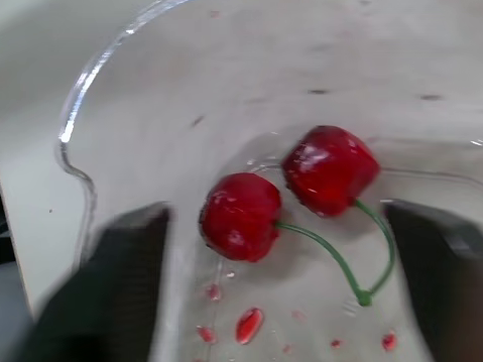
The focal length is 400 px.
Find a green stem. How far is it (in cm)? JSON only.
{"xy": [365, 296], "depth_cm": 13.1}
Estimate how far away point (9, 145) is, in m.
0.19
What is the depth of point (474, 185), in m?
0.13
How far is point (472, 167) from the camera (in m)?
0.13
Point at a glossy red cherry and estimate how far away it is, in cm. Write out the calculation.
Position in the image: (331, 165)
Edges: (301, 201), (356, 137)
Size in the image = sqrt((356 - 301)**2 + (201 - 137)**2) = 84 px
True size ~ 2.8 cm
Distance from the camera = focal length * true size / size in the image = 400 * 2.8 / 84 = 13.3 cm
